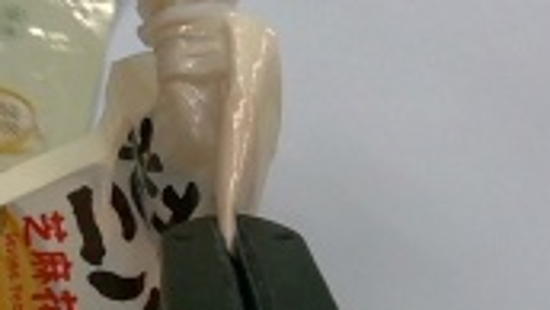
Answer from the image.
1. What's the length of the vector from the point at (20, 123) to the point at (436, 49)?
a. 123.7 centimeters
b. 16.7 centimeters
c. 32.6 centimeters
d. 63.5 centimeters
b
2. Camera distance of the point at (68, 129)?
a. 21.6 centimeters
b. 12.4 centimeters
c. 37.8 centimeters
a
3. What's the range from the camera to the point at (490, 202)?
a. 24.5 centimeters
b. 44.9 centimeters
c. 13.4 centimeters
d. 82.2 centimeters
a
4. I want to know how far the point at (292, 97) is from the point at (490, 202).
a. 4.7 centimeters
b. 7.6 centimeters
b
